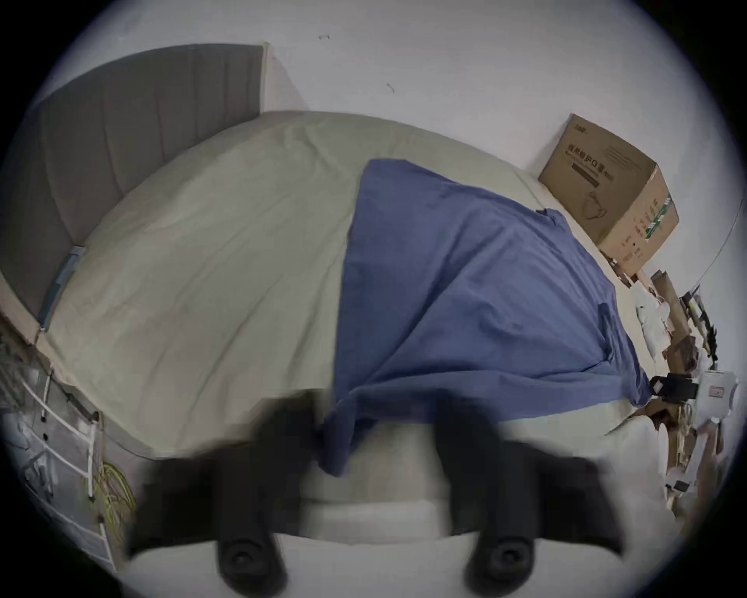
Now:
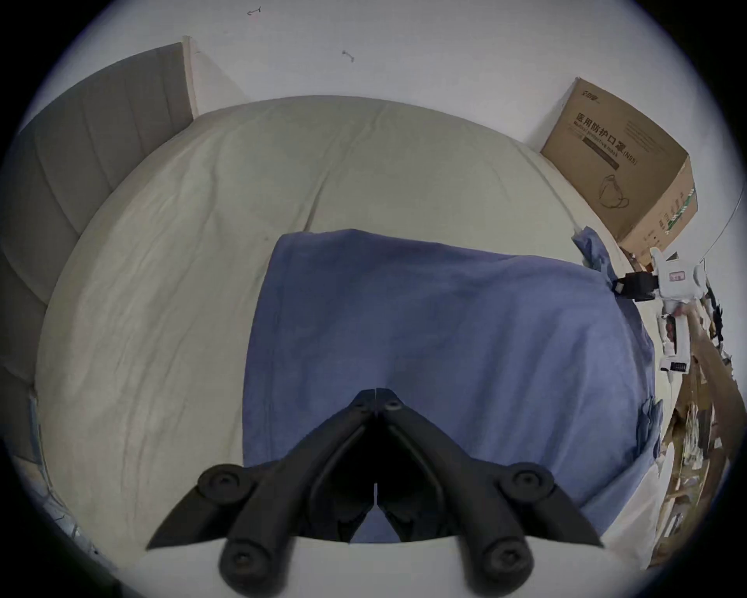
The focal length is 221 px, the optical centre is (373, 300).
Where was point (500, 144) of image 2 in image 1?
[500, 166]
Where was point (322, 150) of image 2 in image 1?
[379, 147]
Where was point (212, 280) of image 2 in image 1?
[330, 179]
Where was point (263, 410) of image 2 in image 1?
[364, 219]
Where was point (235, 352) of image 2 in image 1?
[348, 201]
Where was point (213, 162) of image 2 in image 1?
[305, 137]
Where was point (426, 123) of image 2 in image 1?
[445, 145]
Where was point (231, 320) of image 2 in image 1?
[345, 192]
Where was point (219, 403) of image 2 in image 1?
[337, 214]
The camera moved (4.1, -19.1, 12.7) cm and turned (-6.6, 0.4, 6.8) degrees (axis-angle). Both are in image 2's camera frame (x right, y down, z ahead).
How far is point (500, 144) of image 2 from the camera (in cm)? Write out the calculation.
In image 1: (500, 166)
Lens distortion: too large to triangulate
Estimated depth ≈ 51.2 cm
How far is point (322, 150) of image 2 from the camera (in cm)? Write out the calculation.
In image 1: (379, 147)
Lens distortion: too large to triangulate
Estimated depth ≈ 27.7 cm
